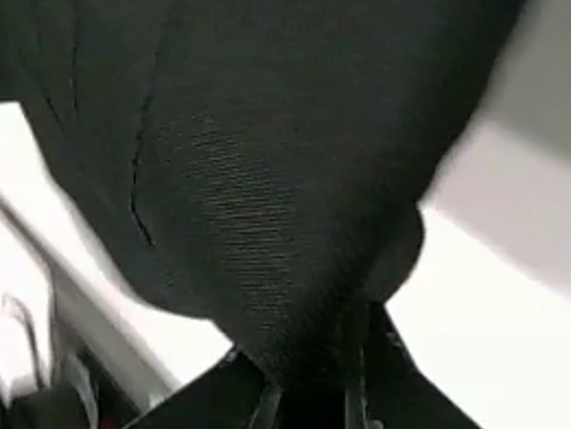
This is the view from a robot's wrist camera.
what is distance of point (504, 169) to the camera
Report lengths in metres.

Around 0.279 m.

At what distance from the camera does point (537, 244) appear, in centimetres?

Around 27.5 cm.

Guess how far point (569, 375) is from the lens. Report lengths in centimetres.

Around 27.8 cm.

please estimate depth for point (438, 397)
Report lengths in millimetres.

Around 96 mm.

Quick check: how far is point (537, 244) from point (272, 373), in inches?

Around 7.5 in.

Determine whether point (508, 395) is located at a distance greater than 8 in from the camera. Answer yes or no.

Yes.

